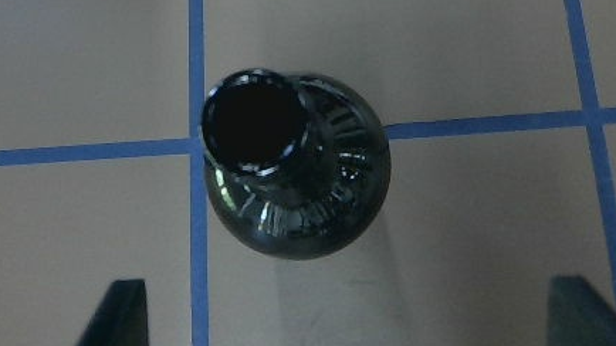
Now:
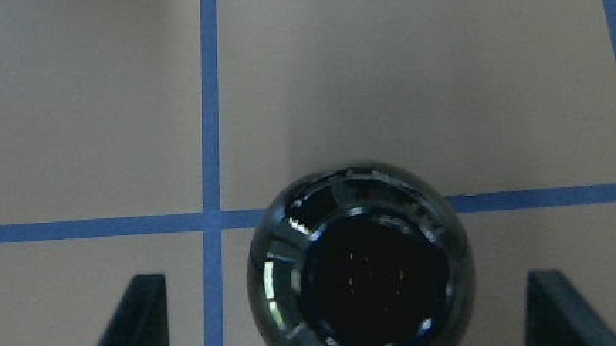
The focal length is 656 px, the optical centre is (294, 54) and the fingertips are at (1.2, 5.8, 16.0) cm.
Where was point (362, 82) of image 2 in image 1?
[332, 23]
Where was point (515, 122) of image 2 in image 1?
[470, 57]
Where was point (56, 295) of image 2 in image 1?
[62, 209]
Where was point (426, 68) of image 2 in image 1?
[390, 9]
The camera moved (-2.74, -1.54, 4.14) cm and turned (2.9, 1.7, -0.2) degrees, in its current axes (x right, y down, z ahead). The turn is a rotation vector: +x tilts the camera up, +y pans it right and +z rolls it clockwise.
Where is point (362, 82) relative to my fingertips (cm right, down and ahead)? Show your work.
Same point in image 1: (332, 23)
Lens distortion: small
Without the rotation = (332, 23) rotated by (-2.9, -1.7, 0.2) degrees = (313, 56)
Disparity in x = 313 − 362 = -49 px
Pixels from centre = 313 − 294 = 19 px
Depth = (focal length × move right − pixels from centre × move ahead) ÷ disparity = (656 × (-2.74) − 19 × 4.14) ÷ (-49) = (-1797.44 − 78.66) ÷ (-49) = -1876.1 ÷ (-49) = 38.3 cm
Right of the camera = (x − centre x) × depth ÷ focal length = (362 − 294) × 38.3 ÷ 656 = 4.0 cm
Down from the camera = (y − centre y) × depth ÷ focal length = (82 − 54) × 38.3 ÷ 656 = 1.6 cm
From the fingertips = (right, down, depth) − fingertips = (4.0, 1.6, 38.3) − (1.2, 5.8, 16.0) = (2.8, -4.2, 22.3) cm
Would the fingertips close on that exact spot? no
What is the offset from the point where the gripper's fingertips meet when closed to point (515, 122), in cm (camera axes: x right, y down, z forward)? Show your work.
Same point in image 1: (470, 57)
Lens distortion: small
Without the rotation = (470, 57) rotated by (-2.9, -1.7, 0.2) degrees = (449, 91)
Disparity in x = 449 − 515 = -66 px
Pixels from centre = 449 − 294 = 155 px
Depth = (focal length × move right − pixels from centre × move ahead) ÷ disparity = (656 × (-2.74) − 155 × 4.14) ÷ (-66) = (-1797.44 − 641.7) ÷ (-66) = -2439.14 ÷ (-66) = 37.0 cm
Right of the camera = (x − centre x) × depth ÷ focal length = (515 − 294) × 37.0 ÷ 656 = 12.5 cm
Down from the camera = (y − centre y) × depth ÷ focal length = (122 − 54) × 37.0 ÷ 656 = 3.8 cm
From the fingertips = (right, down, depth) − fingertips = (12.5, 3.8, 37.0) − (1.2, 5.8, 16.0) = (11.3, -2.0, 21.0) cm
Would the fingertips close on that exact spot? no
